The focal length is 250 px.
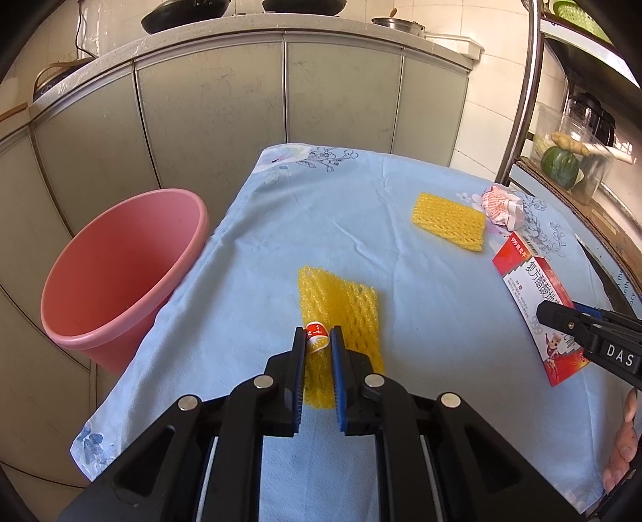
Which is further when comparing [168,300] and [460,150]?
[460,150]

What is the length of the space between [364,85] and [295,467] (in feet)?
2.859

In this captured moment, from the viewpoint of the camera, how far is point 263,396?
2.85 inches

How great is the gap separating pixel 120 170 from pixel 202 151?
25.9 cm

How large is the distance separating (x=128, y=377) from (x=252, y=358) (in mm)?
87

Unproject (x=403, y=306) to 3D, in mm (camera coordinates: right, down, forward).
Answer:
(60, 25, 170)

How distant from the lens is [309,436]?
4.28 inches

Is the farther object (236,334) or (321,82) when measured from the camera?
(321,82)

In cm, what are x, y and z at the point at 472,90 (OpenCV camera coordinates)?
(64.9, -76.5, 67.9)

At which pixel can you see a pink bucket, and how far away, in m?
(116, 273), 0.268 m

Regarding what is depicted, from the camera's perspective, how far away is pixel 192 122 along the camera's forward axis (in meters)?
0.511

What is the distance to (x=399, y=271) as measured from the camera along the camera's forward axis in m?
0.193

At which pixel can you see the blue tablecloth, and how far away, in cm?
(361,225), 23.1 cm

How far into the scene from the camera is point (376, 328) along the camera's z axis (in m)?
0.147

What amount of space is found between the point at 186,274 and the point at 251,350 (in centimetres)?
8.1

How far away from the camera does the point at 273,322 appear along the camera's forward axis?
15.8cm

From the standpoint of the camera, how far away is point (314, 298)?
0.439 ft

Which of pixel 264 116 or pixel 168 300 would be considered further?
pixel 264 116

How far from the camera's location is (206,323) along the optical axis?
15.1cm

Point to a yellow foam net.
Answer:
(341,311)
